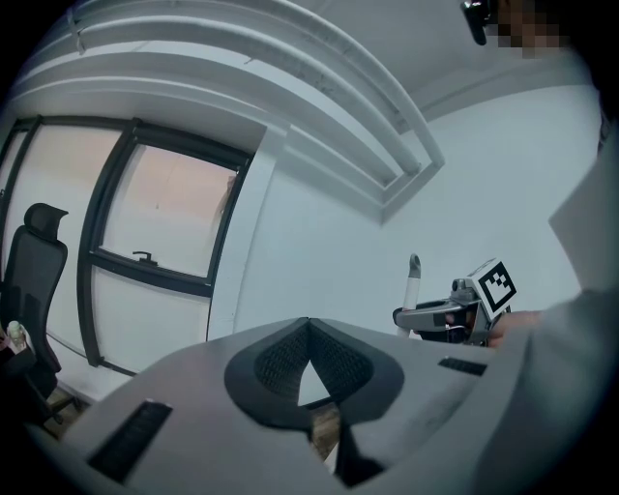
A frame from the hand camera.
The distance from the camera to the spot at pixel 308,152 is 796 millimetres.
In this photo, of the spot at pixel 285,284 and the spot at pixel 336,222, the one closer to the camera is the spot at pixel 285,284.
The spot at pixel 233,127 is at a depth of 624 millimetres.
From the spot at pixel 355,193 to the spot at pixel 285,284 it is 777 millimetres.
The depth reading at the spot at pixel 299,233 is 765 millimetres.
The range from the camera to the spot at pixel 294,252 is 752 millimetres.
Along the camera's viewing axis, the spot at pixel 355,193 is 989 millimetres out.
